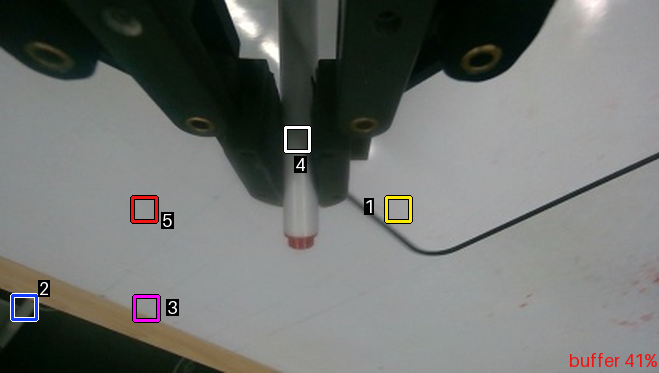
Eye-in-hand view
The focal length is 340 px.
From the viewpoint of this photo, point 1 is 177 mm away.
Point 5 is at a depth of 189 mm.
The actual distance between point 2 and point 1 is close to 1518 mm.
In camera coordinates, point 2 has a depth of 1156 mm.
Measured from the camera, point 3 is 265 mm away.
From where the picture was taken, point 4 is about 93 mm away.
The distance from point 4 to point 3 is 244 mm.
